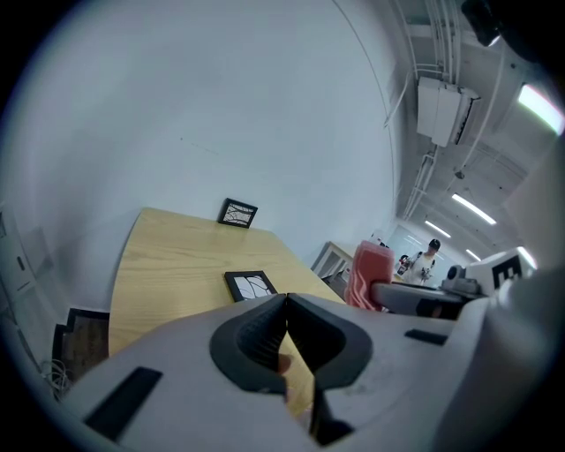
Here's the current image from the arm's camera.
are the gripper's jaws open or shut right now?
they look open, with a gap between the two dark fingers.
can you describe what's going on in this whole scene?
it's a wide fisheye view of an indoor room with a light wood table against a plain pale wall, and two dark-framed items sitting on the table. the gripper fills the bottom of the view, and there's a red object off to the right. farther back you can see people under a ceiling with pipes and bright strip lights.
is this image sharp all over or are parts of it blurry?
parts of it are blurry, especially the stuff close to the camera along the bottom and right.
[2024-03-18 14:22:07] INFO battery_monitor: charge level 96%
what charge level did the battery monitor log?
96%
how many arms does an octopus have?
an octopus has eight arms.
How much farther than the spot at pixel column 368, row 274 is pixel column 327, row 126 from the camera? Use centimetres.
roughly 44.4 cm
